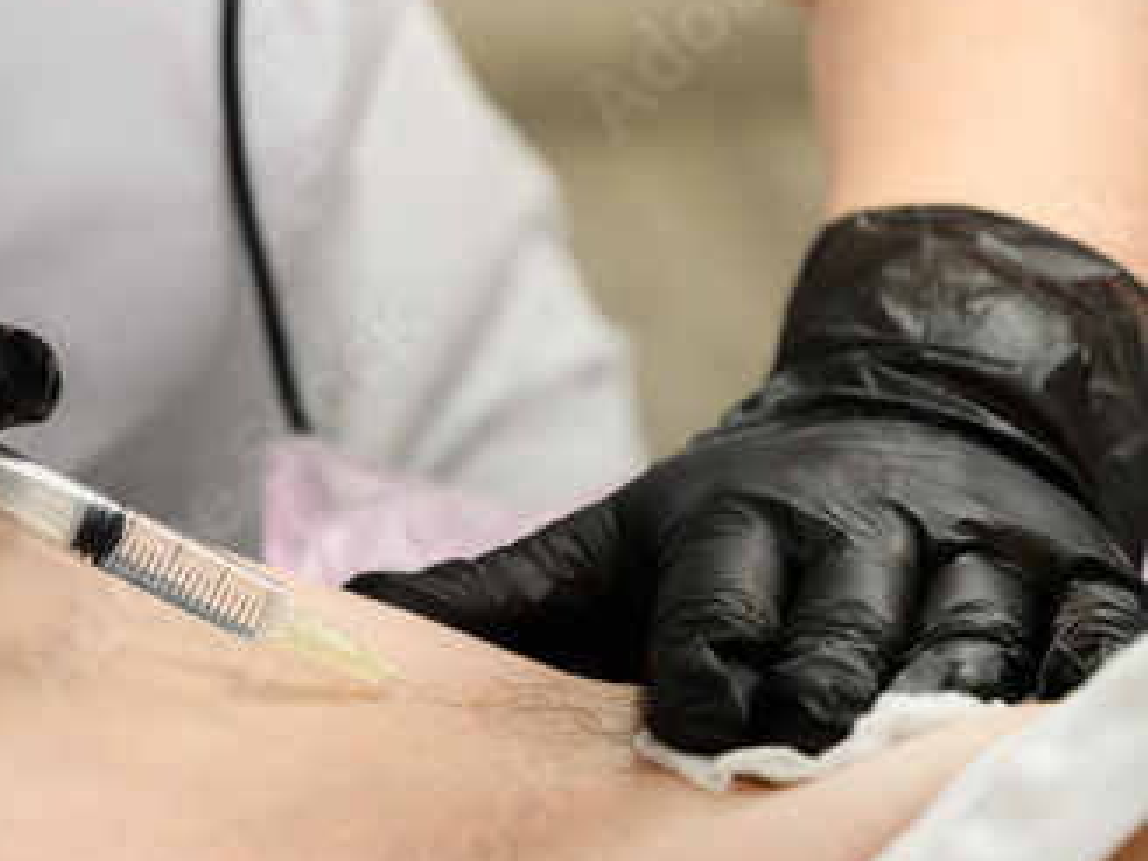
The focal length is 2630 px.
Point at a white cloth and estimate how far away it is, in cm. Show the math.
Location: (838, 757)
Edge pixels: (638, 754), (1002, 705)
Apparent size = sqrt((1002 - 638)^2 + (754 - 705)^2) = 367 px
Physical size: about 6.5 cm
Depth = focal length * physical size / apparent size = 2630 * 6.5 / 367 = 46.6 cm
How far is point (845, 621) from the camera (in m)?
0.495
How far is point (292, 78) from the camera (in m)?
0.626
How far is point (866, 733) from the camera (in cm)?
46.5
